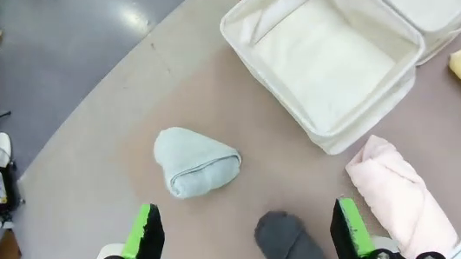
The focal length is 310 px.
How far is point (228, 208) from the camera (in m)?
0.578
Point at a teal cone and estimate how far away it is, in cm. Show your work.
Location: (197, 162)
Edge pixels: (162, 171), (227, 145)
Span in the image = sqrt((227 - 162)^2 + (171 - 145)^2) = 70 px
Actual span ≈ 12.3 cm
Depth = focal length * actual span / span in the image = 310 * 12.3 / 70 = 54.5 cm
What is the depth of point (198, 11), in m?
1.808
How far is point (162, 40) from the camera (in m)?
1.854
